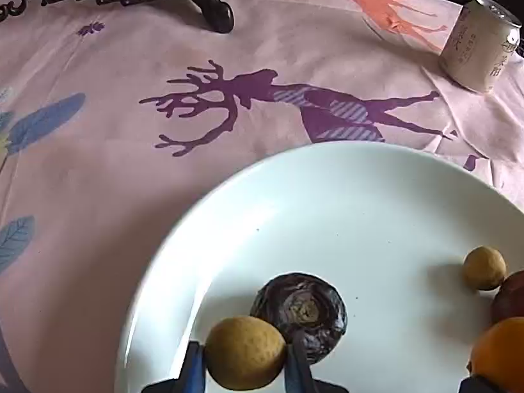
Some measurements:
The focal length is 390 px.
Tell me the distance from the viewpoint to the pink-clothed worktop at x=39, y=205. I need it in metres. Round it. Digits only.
0.20

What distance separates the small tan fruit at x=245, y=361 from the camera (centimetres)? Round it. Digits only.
11

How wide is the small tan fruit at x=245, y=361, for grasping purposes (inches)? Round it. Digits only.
1

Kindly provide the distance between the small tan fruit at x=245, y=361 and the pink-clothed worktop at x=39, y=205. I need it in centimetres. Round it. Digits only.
16

